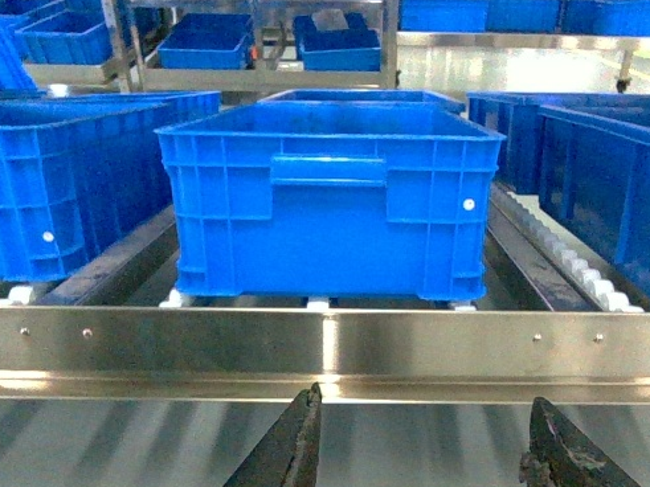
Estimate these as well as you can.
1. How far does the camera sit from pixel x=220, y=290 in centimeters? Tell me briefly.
Maybe 53.7 centimetres.
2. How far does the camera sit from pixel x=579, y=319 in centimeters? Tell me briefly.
Maybe 45.3 centimetres.
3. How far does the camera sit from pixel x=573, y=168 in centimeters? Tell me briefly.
Maybe 74.3 centimetres.
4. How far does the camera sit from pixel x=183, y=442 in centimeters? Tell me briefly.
Maybe 81.1 centimetres.
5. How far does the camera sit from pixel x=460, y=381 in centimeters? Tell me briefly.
Maybe 48.0 centimetres.
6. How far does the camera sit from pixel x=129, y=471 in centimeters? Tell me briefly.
Maybe 76.4 centimetres.
